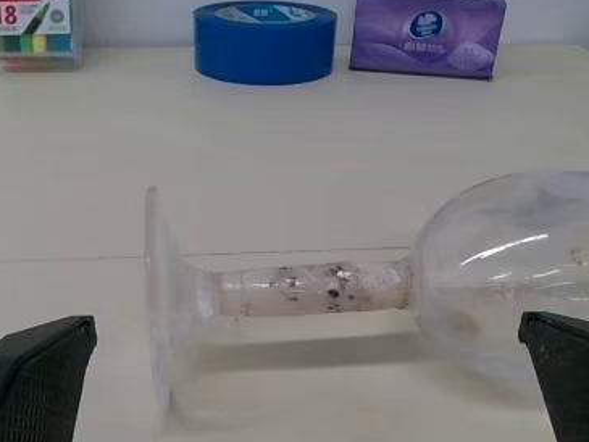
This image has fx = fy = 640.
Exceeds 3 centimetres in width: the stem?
No.

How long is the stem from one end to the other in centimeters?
6.5

